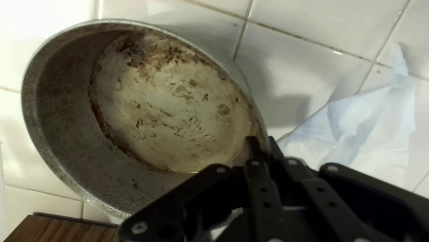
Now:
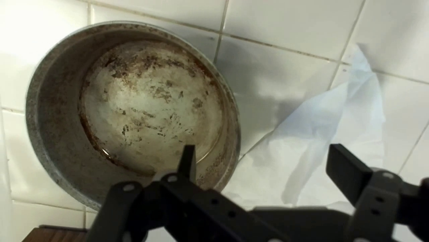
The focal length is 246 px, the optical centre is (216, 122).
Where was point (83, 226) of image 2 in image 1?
[81, 216]
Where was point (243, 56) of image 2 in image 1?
[268, 48]
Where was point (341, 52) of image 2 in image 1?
[377, 52]
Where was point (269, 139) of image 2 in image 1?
[287, 141]
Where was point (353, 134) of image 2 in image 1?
[379, 141]
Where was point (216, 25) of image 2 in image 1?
[241, 10]
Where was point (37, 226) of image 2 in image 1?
[31, 213]
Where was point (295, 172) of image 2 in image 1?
hidden
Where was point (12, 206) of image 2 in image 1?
[5, 191]
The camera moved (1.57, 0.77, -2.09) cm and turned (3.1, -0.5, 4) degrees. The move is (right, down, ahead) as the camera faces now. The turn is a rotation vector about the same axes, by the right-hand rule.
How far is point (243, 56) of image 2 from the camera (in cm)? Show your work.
In image 1: (268, 48)
Lens distortion: small
Corrected for the turn = (268, 48) rotated by (-3.1, 0.5, -4) degrees = (265, 59)
Shift in x = 265 - 243 = 22 px
Pixels from centre = 265 - 216 = 49 px
Depth = (focal length * move right - pixels from centre * move ahead) / shift = (246 * 1.57 - 49 * (-2.09)) / 22 = (386.22 - (-102.41)) / 22 = 488.63 / 22 = 22.2 cm
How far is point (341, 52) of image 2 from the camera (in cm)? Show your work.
In image 1: (377, 52)
Lens distortion: small
Corrected for the turn = (377, 52) rotated by (-3.1, 0.5, -4) degrees = (373, 55)
Shift in x = 373 - 341 = 32 px
Pixels from centre = 373 - 216 = 157 px
Depth = (focal length * move right - pixels from centre * move ahead) / shift = (246 * 1.57 - 157 * (-2.09)) / 32 = (386.22 - (-328.13)) / 32 = 714.35 / 32 = 22.3 cm
